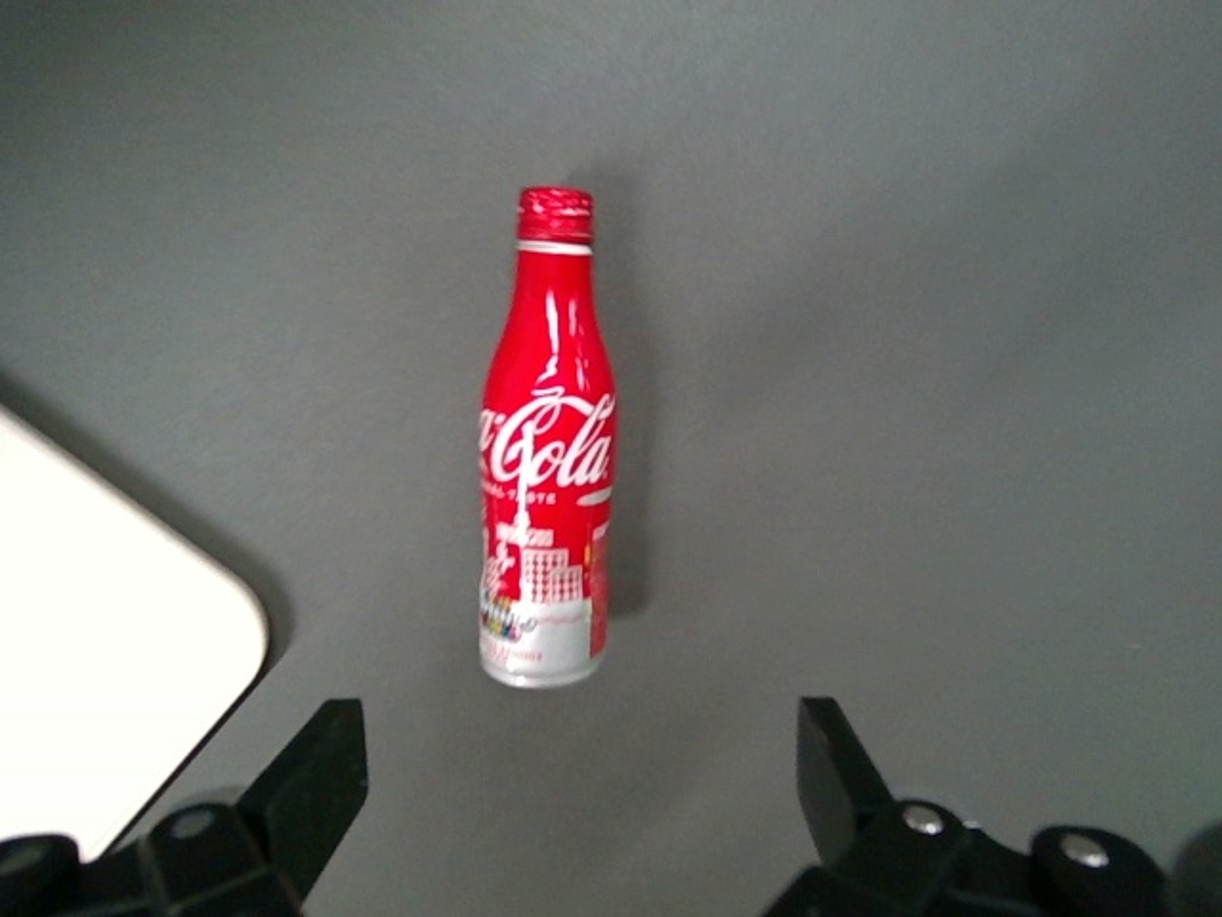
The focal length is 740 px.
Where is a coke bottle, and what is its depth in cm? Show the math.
Pixel: (547, 449)
Edges: (548, 188), (548, 686)
Span in the image = 686 − 188 = 498 px
Actual span ≈ 18.5 cm
Distance = focal length × actual span ÷ span in the image = 740 × 18.5 ÷ 498 = 27.5 cm
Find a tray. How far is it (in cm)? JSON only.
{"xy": [96, 612], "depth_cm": 31.8}
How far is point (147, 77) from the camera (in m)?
0.27
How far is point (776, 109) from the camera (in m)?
0.28
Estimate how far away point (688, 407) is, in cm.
31.1
